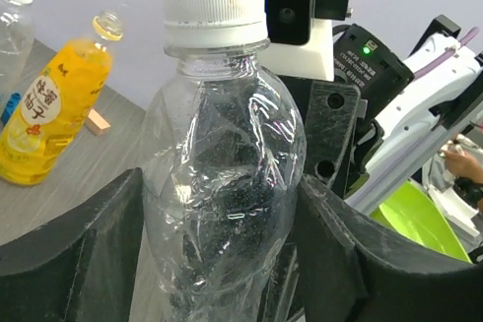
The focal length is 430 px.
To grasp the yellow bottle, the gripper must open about 6.1 centimetres.
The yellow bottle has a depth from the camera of 42.6 centimetres.
